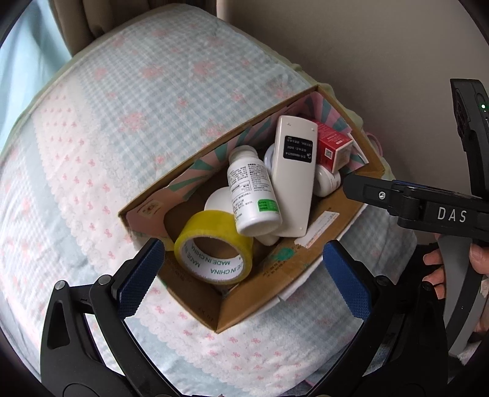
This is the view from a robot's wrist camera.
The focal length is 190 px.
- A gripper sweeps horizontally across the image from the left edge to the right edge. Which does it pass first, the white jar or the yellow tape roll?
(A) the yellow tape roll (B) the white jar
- (A)
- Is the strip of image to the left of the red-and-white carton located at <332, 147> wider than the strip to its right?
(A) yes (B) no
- (A)
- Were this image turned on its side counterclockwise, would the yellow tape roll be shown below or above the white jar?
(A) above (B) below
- (B)
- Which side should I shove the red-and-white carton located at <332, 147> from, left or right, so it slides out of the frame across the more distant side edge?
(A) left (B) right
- (B)
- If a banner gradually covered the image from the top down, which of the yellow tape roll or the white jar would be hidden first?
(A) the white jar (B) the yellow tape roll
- (A)
